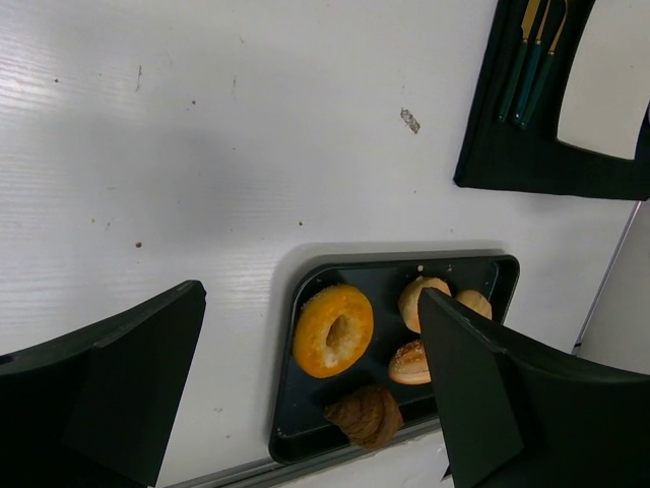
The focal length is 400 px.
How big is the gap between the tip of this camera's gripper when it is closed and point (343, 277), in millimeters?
256

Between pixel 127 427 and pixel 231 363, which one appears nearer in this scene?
pixel 127 427

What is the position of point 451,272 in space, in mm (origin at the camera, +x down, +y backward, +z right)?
(31, -490, 155)

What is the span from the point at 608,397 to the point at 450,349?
63mm

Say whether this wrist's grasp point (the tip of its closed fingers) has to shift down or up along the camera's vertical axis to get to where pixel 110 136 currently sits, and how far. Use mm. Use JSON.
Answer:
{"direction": "up", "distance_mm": 90}

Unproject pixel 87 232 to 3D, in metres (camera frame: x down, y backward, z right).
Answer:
(-0.011, -0.275, -0.165)

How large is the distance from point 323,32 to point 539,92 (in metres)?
0.269

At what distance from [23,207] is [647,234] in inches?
35.89

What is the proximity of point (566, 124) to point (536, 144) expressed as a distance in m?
0.042

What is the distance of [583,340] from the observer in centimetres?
82.0

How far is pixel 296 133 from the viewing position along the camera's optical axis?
1.073ft

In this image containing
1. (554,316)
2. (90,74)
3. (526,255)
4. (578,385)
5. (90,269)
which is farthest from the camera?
(554,316)

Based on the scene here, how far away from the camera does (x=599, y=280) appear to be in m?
0.723

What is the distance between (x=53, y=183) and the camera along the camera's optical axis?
25.5cm

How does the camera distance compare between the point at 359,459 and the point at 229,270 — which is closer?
the point at 229,270

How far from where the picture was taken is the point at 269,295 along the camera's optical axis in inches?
14.55

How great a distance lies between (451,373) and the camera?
0.111m

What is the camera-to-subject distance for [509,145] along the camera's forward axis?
0.446 m

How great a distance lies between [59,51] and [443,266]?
1.348 ft

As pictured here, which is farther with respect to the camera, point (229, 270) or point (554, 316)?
point (554, 316)

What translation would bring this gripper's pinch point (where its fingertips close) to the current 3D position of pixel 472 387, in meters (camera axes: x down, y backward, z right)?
(0.017, 0.054, 0.042)

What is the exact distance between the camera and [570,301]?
0.695 metres

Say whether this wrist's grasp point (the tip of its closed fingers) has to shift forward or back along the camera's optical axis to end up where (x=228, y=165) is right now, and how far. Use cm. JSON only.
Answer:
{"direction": "forward", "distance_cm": 15.9}

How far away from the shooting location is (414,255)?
450 millimetres

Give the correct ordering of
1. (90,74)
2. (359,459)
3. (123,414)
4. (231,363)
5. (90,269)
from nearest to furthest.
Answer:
(123,414) < (90,74) < (90,269) < (231,363) < (359,459)

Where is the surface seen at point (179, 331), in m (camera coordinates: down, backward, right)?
(0.027, -0.127, -0.047)

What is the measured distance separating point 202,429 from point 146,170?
10.03 inches
